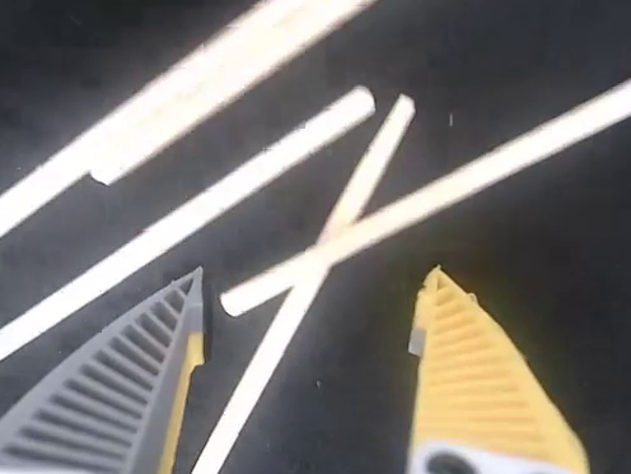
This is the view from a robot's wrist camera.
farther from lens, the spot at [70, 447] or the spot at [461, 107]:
spot at [461, 107]
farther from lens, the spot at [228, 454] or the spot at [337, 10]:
spot at [228, 454]
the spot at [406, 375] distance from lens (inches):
6.2
